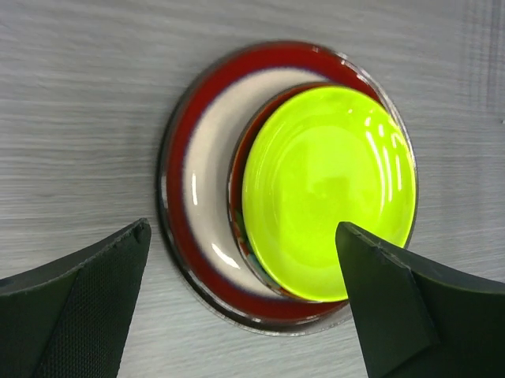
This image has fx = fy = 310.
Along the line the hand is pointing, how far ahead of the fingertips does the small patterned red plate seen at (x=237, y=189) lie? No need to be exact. 41 millimetres
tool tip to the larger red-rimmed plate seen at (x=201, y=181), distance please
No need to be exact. 70 millimetres
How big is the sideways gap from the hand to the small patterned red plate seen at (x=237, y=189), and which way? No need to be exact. left: 6 millimetres
